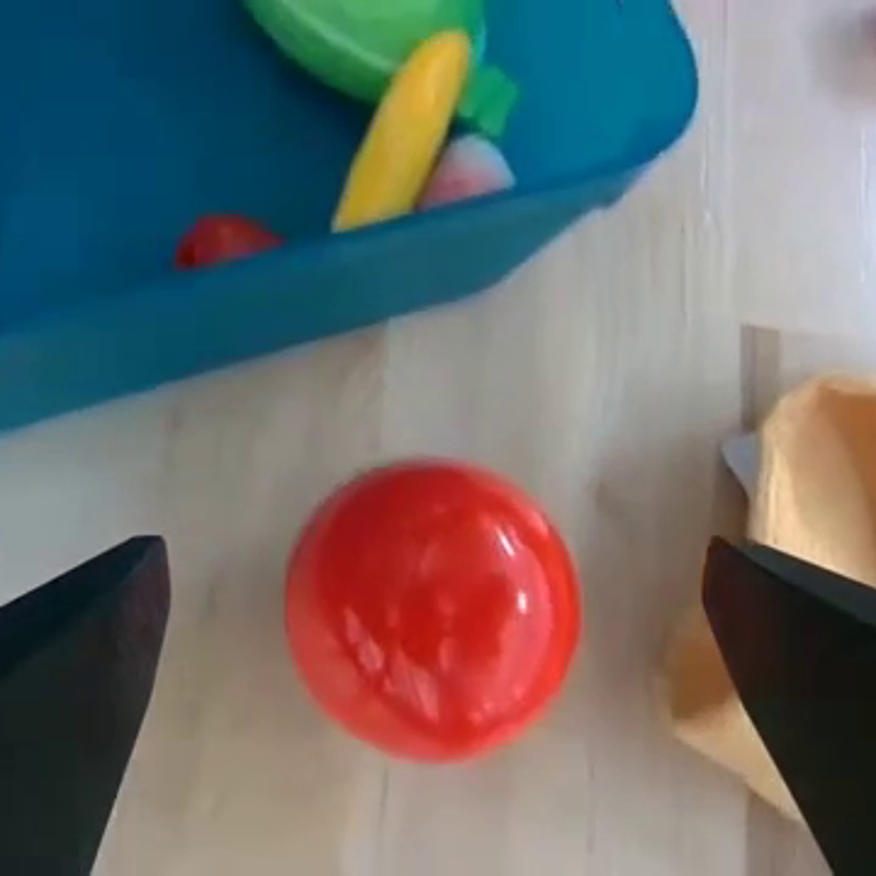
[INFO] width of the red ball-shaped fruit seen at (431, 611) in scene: 5.1 centimeters.
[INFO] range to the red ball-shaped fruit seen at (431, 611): 13.3 centimeters.
